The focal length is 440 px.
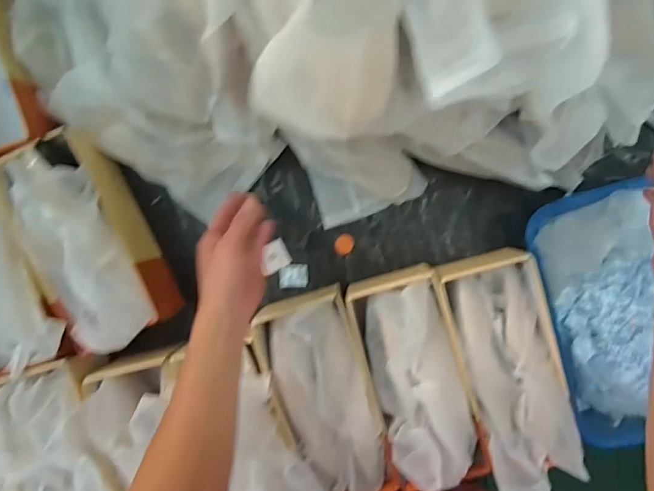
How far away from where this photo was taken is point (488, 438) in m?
0.561

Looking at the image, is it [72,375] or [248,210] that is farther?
[72,375]

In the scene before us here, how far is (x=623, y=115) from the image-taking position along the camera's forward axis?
49.6cm

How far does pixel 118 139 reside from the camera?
59.5 cm

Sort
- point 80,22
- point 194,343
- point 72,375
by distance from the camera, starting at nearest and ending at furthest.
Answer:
point 194,343, point 80,22, point 72,375

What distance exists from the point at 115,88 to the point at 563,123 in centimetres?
52.9

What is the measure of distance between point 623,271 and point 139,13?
66.3 cm

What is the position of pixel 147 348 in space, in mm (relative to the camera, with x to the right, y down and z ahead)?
(-290, 168, 723)

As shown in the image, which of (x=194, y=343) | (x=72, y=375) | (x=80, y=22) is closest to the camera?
(x=194, y=343)

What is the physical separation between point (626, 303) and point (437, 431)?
315 mm

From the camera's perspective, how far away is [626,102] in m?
0.486

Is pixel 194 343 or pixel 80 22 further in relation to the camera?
pixel 80 22

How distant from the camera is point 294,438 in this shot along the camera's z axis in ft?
1.934

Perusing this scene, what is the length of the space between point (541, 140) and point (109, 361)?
68.0 centimetres

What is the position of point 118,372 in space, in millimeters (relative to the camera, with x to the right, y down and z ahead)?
(-294, 180, 633)

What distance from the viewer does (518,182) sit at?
0.538 m

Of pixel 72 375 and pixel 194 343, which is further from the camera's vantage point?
pixel 72 375

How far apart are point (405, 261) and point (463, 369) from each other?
0.568ft

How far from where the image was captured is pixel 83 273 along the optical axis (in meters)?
0.583

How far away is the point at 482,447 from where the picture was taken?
1.852 ft

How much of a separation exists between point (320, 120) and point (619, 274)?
47.9cm

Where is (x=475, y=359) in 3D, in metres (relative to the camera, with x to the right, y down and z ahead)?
(0.195, 0.149, 0.566)

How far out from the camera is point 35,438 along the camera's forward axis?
60.8 centimetres
